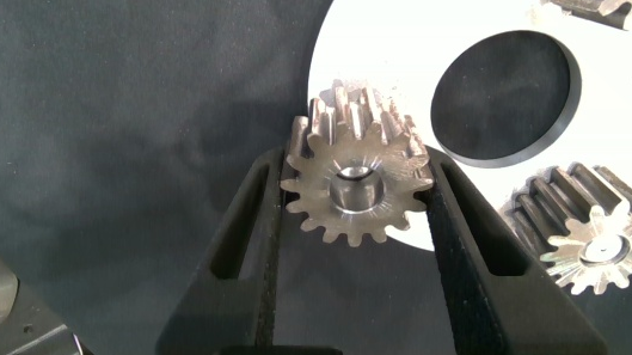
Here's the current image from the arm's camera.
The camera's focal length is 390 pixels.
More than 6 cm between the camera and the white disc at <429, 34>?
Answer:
yes
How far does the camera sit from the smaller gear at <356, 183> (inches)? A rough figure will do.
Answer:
The depth is 5 in.
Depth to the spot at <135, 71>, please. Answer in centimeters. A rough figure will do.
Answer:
15 cm or so.
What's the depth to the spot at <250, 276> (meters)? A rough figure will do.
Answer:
Estimated at 0.08 m.
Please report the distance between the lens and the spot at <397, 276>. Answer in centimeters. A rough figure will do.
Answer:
I'd say 19 cm.
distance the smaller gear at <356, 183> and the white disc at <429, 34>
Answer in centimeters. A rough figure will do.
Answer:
Roughly 6 cm.
